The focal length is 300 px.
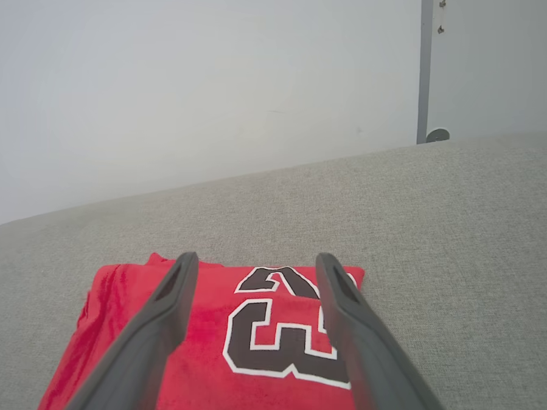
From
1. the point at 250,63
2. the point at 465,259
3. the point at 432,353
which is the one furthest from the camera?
the point at 250,63

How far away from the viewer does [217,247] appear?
0.305 meters

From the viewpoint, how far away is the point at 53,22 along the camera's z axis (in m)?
0.525

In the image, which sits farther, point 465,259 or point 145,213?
point 145,213

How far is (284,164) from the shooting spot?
651 millimetres

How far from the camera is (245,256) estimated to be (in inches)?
11.18

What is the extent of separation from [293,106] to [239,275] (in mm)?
437

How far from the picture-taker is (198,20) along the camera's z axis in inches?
20.19

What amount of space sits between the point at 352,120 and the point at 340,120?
22 millimetres

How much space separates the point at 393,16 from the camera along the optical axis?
49.0cm

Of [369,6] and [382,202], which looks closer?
[382,202]

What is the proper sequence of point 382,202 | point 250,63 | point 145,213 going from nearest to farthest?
point 382,202 < point 145,213 < point 250,63

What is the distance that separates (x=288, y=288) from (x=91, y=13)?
0.596 metres

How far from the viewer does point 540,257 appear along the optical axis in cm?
22.1

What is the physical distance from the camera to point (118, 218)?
1.385 feet

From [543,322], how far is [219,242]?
0.851 feet

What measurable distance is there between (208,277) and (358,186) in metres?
0.203

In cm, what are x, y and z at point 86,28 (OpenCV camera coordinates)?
(-33.1, -31.3, 52.7)

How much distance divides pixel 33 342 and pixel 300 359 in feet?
0.902

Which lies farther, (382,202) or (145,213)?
(145,213)

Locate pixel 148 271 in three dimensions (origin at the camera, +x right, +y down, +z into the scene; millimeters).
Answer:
(-106, 56, 243)

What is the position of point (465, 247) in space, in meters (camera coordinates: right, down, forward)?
(0.151, 0.033, 0.241)

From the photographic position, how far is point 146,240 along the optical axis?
350 mm
